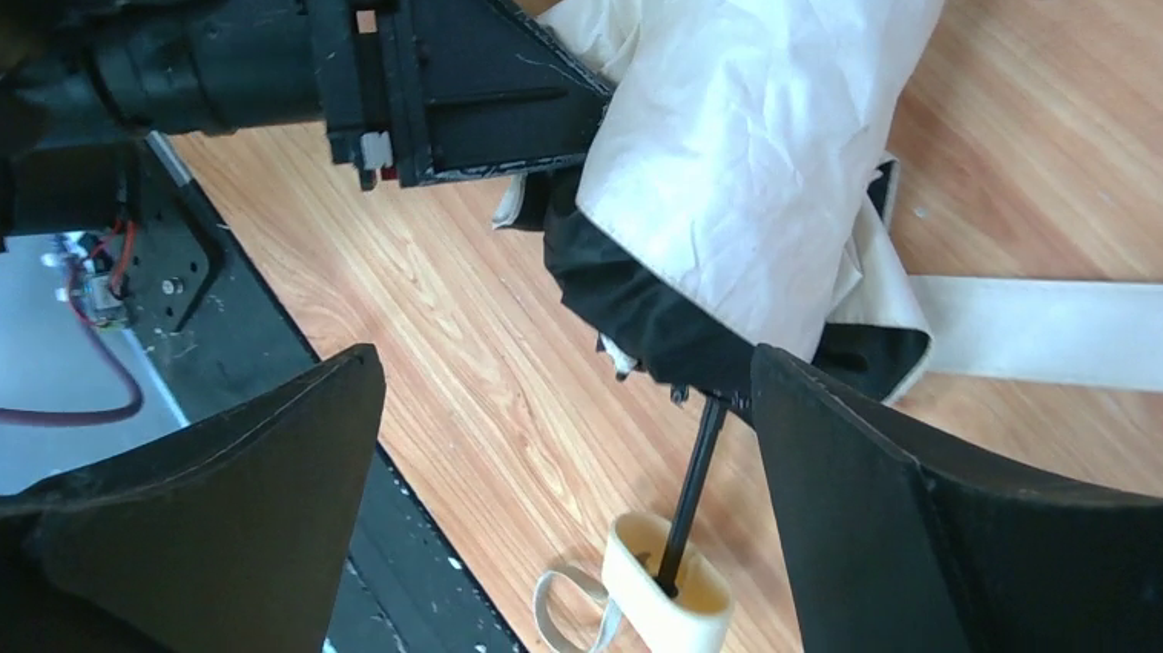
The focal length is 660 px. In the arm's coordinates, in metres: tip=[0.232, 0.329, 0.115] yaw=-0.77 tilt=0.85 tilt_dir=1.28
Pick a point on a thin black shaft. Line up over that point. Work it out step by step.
Thin black shaft: at (714, 408)
Where the gripper would land: (614, 326)
Offset right in the picture ≈ 0.019 m
Offset up in the picture ≈ -0.031 m
Picture right, in the arm's axes = (cos(yaw), sin(yaw)) = (cos(-0.77), sin(-0.77)) = (0.718, -0.696)
Picture up, in the arm's axes = (-sin(yaw), cos(yaw)) = (0.696, 0.718)
Move = offset right * picture right + offset up * picture up = 0.019 * (0.718, -0.696) + (-0.031) * (0.696, 0.718) = (-0.008, -0.035) m
Goal = tip + move = (0.232, 0.329) + (-0.008, -0.035) = (0.224, 0.294) m
Length of the move = sqrt((-0.008)^2 + (-0.035)^2) = 0.036 m
Already lined up (within 0.02 m)? 0.036 >= 0.02, so no
